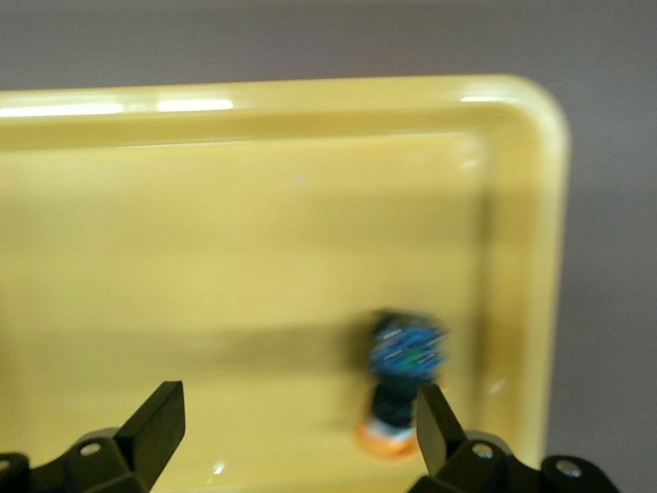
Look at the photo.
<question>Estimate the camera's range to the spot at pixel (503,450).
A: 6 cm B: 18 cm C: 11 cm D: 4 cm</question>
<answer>C: 11 cm</answer>
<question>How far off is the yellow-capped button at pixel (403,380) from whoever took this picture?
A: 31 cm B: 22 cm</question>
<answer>B: 22 cm</answer>
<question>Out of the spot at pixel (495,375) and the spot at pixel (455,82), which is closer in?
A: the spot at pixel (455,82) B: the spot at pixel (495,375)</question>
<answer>A: the spot at pixel (455,82)</answer>
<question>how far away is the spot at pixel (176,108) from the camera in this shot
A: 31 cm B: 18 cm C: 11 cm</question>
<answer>B: 18 cm</answer>
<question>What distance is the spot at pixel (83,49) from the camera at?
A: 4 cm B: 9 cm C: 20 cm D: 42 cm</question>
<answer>C: 20 cm</answer>
